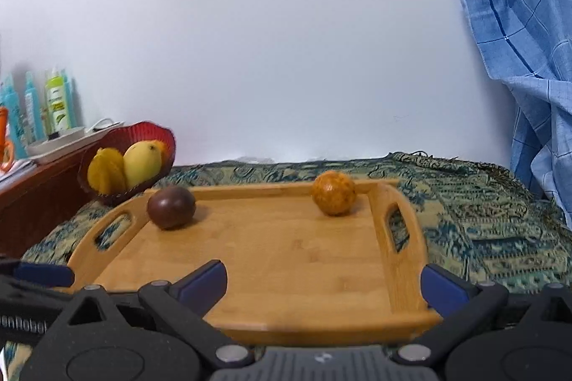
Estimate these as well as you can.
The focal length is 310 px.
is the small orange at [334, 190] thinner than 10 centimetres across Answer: Yes
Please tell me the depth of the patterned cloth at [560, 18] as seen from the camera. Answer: About 39.7 centimetres
